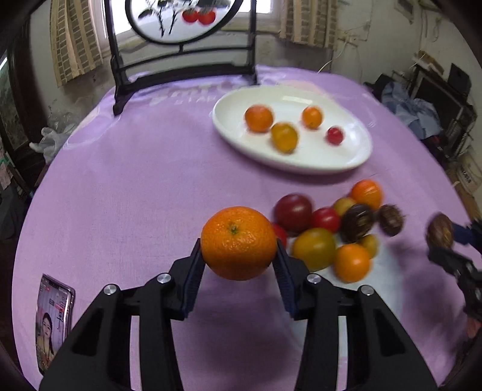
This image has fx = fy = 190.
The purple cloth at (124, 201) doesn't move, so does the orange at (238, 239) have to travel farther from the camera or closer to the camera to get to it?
farther
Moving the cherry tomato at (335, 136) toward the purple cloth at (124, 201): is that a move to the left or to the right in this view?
left
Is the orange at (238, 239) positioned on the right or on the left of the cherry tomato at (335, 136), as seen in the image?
left
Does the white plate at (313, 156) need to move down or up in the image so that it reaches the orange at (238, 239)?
down
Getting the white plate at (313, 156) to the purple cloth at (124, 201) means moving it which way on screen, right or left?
left
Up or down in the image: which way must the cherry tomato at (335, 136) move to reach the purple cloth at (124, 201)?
down
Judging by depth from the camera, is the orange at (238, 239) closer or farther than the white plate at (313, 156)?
closer
